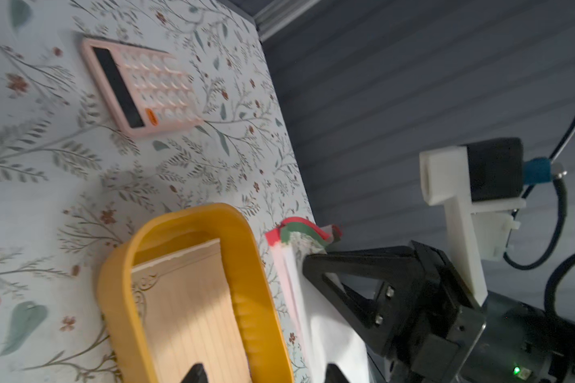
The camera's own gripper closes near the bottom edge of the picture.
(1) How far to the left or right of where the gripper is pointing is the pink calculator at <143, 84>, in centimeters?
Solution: left: 12.6
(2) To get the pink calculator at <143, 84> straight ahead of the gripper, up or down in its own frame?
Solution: up
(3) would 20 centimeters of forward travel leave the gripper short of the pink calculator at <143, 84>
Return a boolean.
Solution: true
